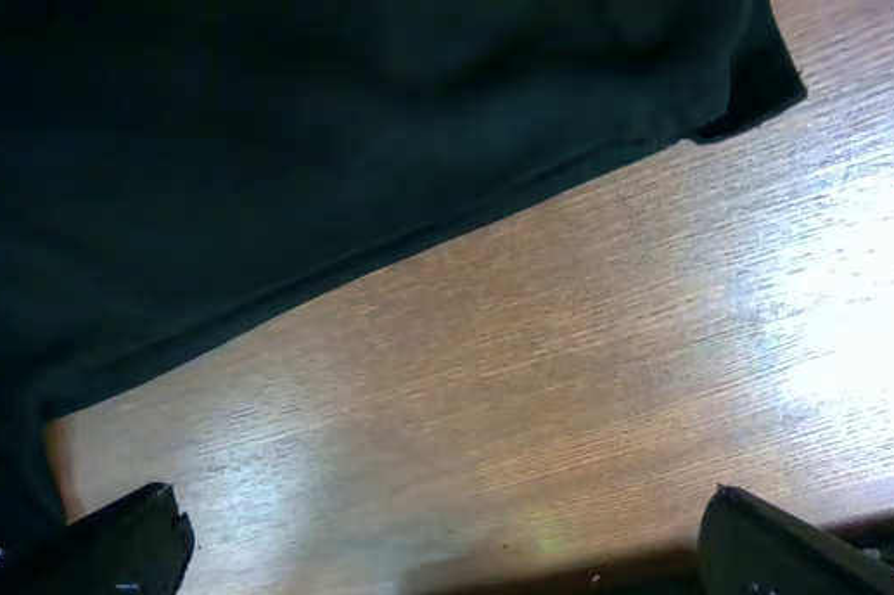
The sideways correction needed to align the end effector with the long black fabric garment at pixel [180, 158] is 10.7 centimeters to the left.
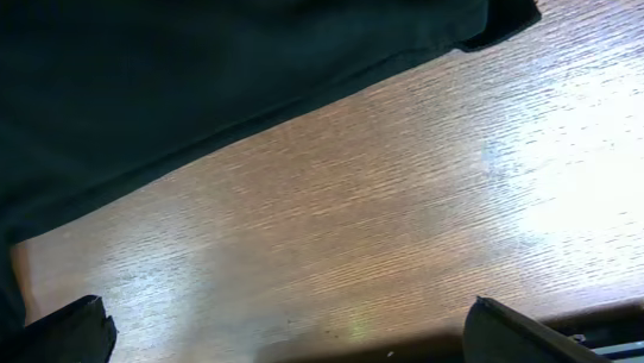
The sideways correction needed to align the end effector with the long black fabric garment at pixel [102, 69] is 10.9 centimeters to the left.
